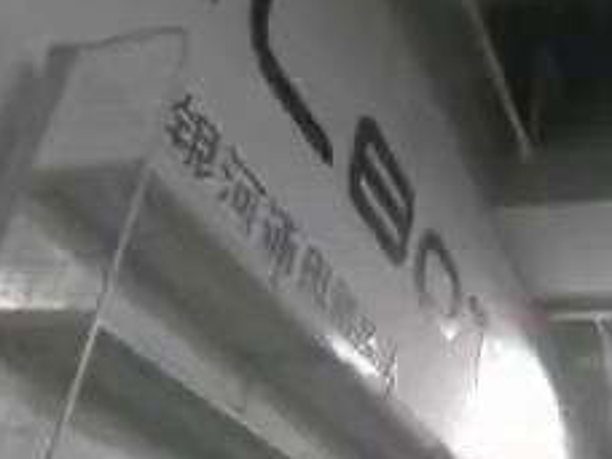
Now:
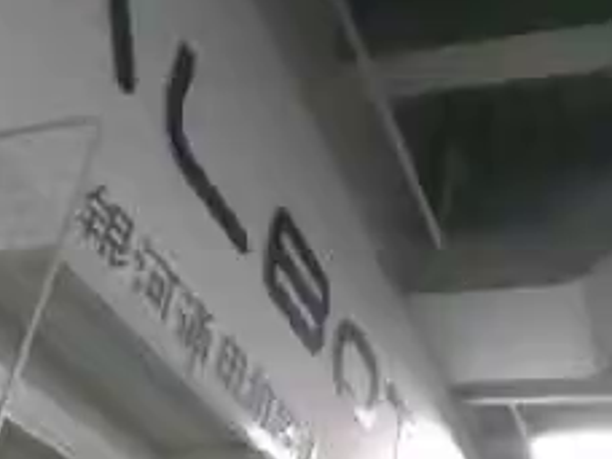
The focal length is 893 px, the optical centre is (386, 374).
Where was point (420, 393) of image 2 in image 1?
[503, 306]
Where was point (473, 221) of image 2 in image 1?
[564, 129]
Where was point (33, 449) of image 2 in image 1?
[125, 357]
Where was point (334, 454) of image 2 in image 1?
[414, 366]
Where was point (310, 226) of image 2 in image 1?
[394, 135]
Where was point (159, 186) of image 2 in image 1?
[246, 96]
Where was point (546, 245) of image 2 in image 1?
out of view
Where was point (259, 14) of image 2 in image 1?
out of view
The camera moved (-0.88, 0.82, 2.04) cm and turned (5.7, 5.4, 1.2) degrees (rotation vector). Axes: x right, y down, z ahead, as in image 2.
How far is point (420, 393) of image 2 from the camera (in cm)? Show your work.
In image 1: (503, 306)
Lens distortion: small
Without the rotation = (503, 306) rotated by (-5.7, -5.4, -1.2) degrees = (417, 394)
Shift in x = 417 - 420 = -3 px, too small to triangulate
Estimated depth ≈ 588.7 cm
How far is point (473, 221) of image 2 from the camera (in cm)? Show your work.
In image 1: (564, 129)
Lens distortion: small
Without the rotation = (564, 129) rotated by (-5.7, -5.4, -1.2) degrees = (471, 222)
Shift in x = 471 - 473 = -2 px, too small to triangulate
Estimated depth ≈ 570.9 cm
